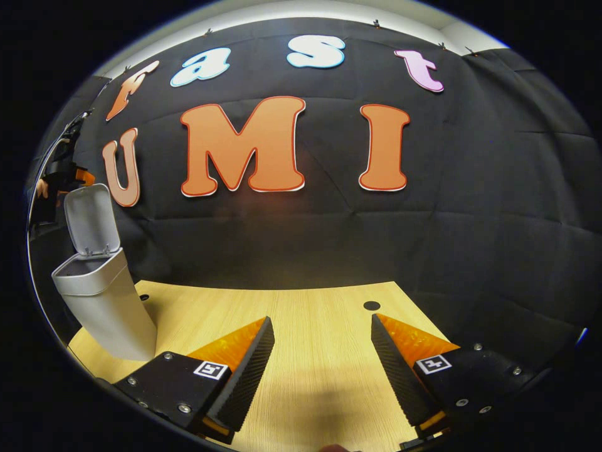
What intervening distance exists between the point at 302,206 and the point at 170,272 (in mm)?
557

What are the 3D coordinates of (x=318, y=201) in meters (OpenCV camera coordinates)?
(0.049, -0.077, 0.545)

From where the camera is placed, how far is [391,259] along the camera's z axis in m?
0.627

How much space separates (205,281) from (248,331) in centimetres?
61.5

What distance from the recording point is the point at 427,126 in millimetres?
478

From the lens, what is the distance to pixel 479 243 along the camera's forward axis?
1.797ft

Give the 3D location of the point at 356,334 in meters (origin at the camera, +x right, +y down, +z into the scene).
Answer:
(0.138, 0.314, 0.426)

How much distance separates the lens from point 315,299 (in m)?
0.606

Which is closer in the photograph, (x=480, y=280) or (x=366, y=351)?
(x=366, y=351)

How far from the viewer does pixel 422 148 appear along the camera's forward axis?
50.2 cm

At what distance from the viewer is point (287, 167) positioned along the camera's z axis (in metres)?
0.506

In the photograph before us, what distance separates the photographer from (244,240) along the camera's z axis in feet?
1.900

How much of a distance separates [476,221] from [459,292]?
359mm

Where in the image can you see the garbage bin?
(100, 301)

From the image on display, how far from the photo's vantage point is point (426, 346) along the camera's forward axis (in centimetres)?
7.9

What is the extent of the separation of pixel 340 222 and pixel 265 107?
1.415 feet

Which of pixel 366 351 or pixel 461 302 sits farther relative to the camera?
pixel 461 302

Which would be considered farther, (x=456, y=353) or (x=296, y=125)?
(x=296, y=125)
